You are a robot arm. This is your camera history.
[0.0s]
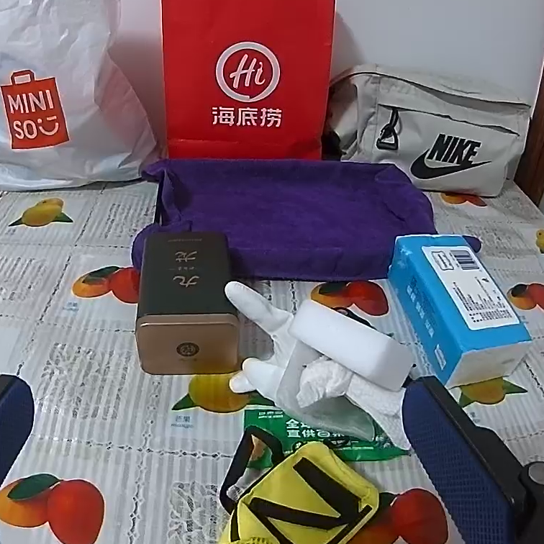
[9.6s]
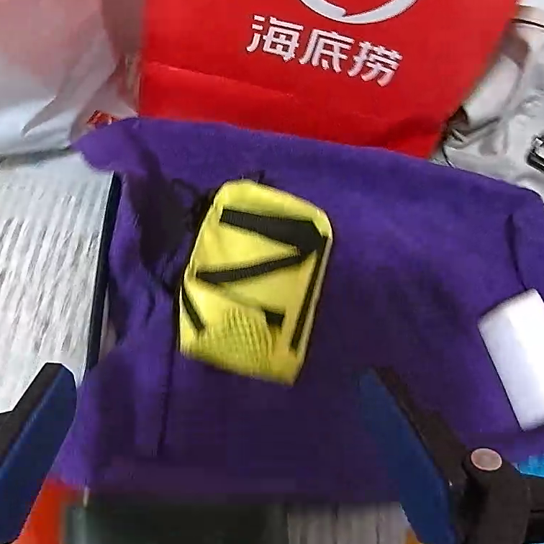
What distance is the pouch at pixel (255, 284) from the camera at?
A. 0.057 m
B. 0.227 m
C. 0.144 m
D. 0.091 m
B. 0.227 m
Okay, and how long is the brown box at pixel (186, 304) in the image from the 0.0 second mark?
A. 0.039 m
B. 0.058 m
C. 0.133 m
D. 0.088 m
C. 0.133 m
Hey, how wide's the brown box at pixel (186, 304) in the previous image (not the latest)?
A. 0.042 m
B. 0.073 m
B. 0.073 m
